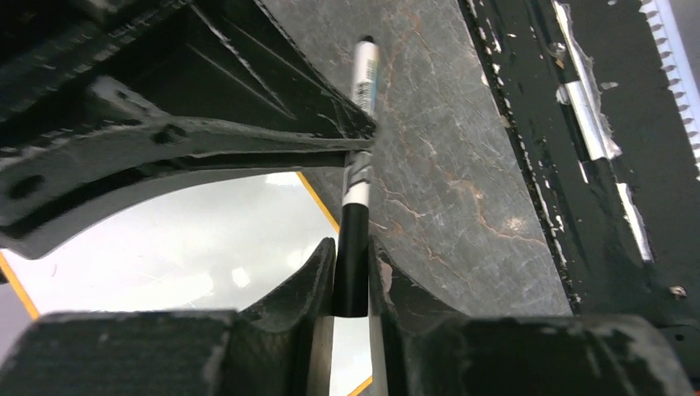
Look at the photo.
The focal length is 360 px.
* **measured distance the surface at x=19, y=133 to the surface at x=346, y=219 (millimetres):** 91
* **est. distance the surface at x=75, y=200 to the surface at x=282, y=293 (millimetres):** 65
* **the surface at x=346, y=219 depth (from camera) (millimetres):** 131
